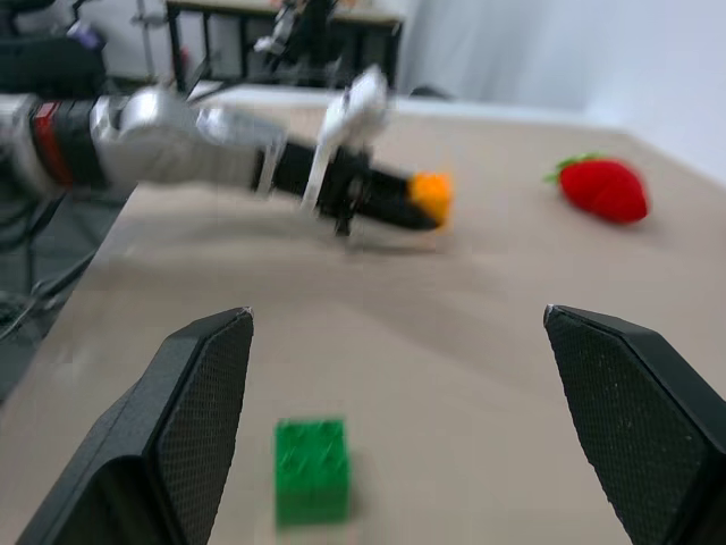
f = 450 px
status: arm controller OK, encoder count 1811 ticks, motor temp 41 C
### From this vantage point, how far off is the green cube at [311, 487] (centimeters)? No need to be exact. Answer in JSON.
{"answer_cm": 18}

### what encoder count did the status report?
The encoder count is 1811 ticks.

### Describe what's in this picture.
Between two dark gripper fingers, a green block sits on a beige tabletop, with a red strawberry-shaped object and another robot arm with an orange tip further back.

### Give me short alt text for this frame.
Wrist-camera view of a robot workspace table

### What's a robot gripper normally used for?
It's used to grasp, hold and move objects.

